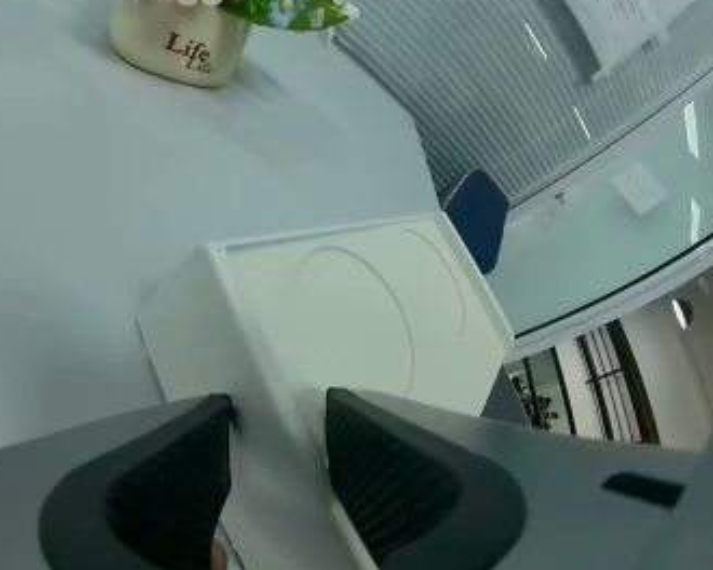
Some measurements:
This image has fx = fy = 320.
Question: Looking at this photo, what's the depth of the box at (344, 320) in mm? Just the number.
Answer: 144

Question: Has the spot at pixel (173, 26) got more than 300 mm of space between it and the camera?
Answer: no

Question: Which is nearer to us in this shot, the spot at pixel (258, 299) or the spot at pixel (22, 458)?
Answer: spot at pixel (22, 458)

Question: Need depth of the spot at pixel (180, 478) from the camera. Use mm. Just the number.
Answer: 73

Question: Depth reading at the spot at pixel (14, 180) in mm? Just the number.
Answer: 101

Question: the depth at the spot at pixel (307, 26) in mm? Just the number.
Answer: 217

